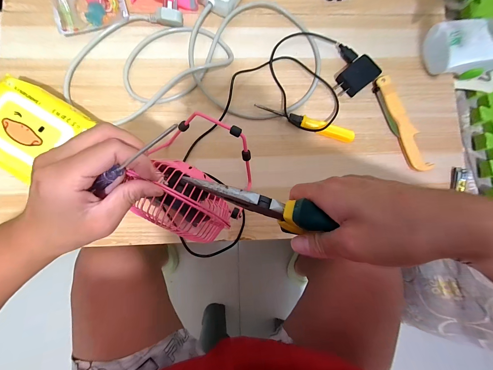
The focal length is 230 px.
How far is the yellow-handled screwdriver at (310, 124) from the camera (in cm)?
34.1
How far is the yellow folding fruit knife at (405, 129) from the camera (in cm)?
35.0
